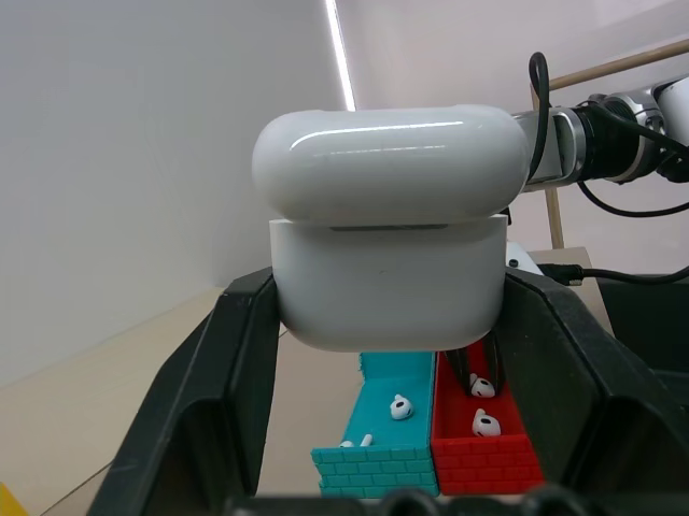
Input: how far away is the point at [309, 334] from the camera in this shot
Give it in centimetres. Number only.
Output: 9.0
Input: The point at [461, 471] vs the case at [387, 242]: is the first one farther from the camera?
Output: Yes.
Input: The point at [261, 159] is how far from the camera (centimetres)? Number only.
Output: 7.3
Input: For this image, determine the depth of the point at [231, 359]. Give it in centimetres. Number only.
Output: 6.4
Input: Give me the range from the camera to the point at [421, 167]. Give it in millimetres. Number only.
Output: 70
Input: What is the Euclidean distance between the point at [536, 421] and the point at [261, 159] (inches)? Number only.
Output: 2.6
